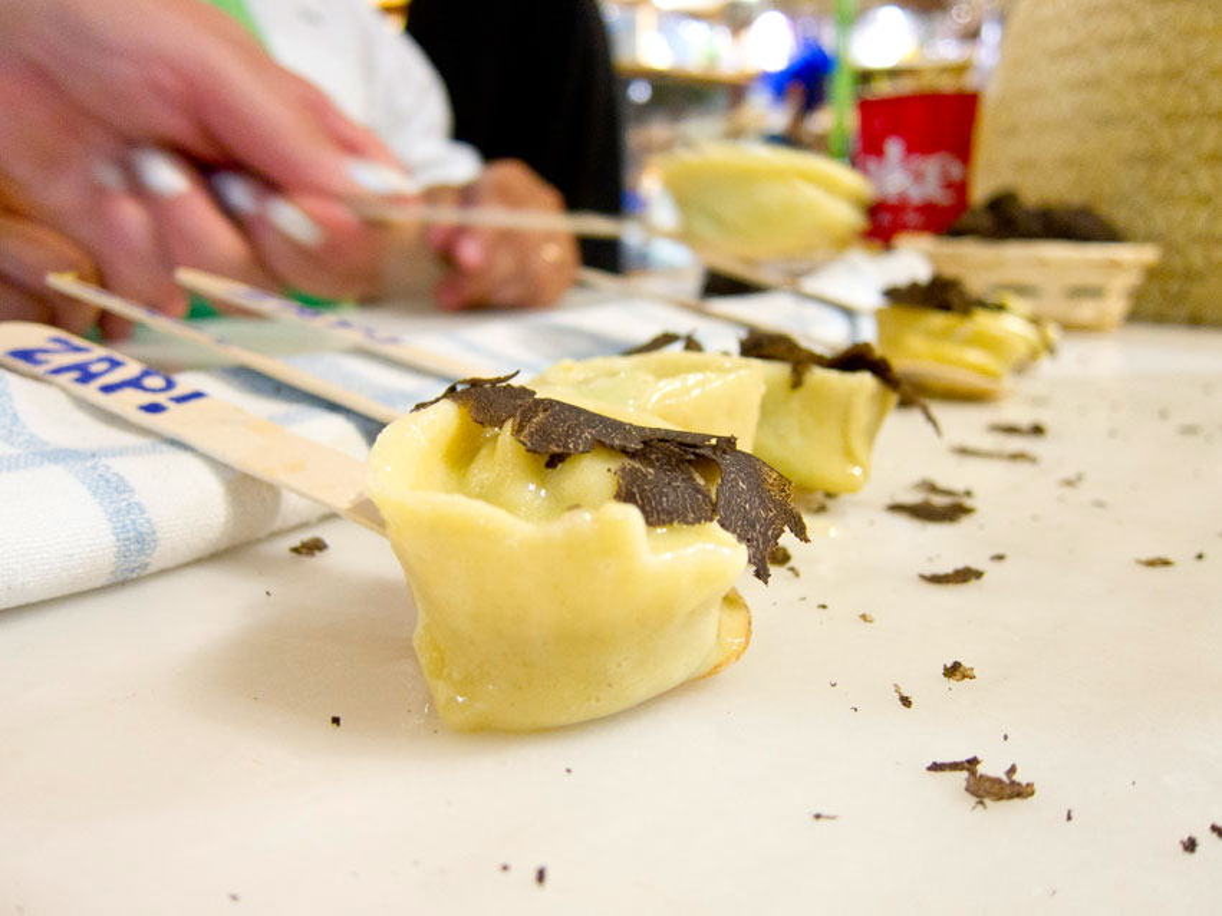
Prompt: For point (599, 701) and the red cup, which is farther from the camera?
Options: point (599, 701) | the red cup
Response: the red cup

Prompt: How far does the woven basket seen at (1047, 273) lie from the point of view of this shot?
Options: 11.3 inches | 24.6 inches
Response: 24.6 inches

Prompt: What distance separates point (621, 744) from the camera?
Options: 10.2 inches | 21.2 inches
Response: 10.2 inches

Prompt: Could you estimate how far point (1202, 23) is from the camera?
Options: 15.2 inches | 24.6 inches
Response: 24.6 inches

Prompt: How far from the red cup seen at (916, 160) is the woven basket seen at (1047, 273)?
Options: 7.4 inches | 16.3 inches | 5.0 inches | 11.0 inches
Response: 7.4 inches

